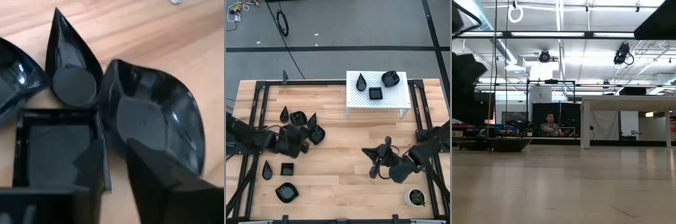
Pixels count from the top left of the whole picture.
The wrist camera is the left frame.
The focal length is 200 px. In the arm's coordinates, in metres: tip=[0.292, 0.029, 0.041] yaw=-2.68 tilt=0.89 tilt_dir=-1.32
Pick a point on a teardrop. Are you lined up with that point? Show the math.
Teardrop: pixel (71, 68)
Spot straight below the gripper: (94, 171)
Gap right in the picture ≈ -0.025 m
Gap up in the picture ≈ 0.087 m
Picture right, in the arm's axes = (cos(yaw), sin(yaw)) = (cos(-2.68), sin(-2.68)) = (-0.895, -0.445)
Picture up, in the arm's axes = (-sin(yaw), cos(yaw)) = (0.445, -0.895)
Move = gap right · picture right + gap up · picture up = -0.025 · (-0.895, -0.445) + 0.087 · (0.445, -0.895) = (0.061, -0.067) m
Goal = tip + move = (0.292, 0.029) + (0.061, -0.067) = (0.353, -0.038) m
Length of the move = √(0.061² + (-0.067)²) = 0.091 m
Lined up (within 0.02 m)? 0.091 ≥ 0.02, so no
